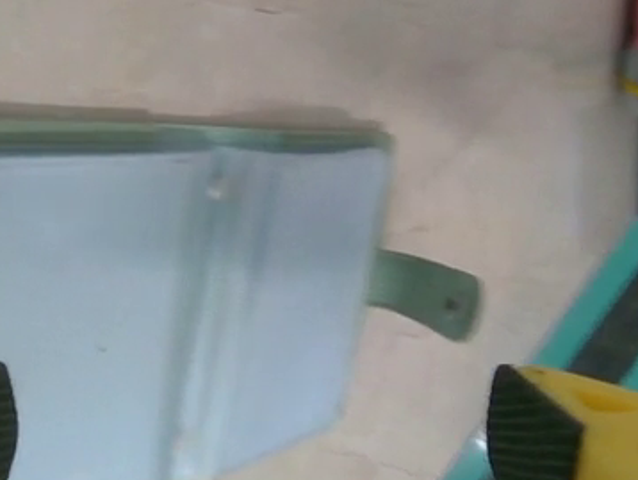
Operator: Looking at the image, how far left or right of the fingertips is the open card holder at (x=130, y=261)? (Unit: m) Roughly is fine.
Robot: left by 0.03 metres
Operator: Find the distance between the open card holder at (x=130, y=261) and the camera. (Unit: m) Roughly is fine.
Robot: 0.16 metres
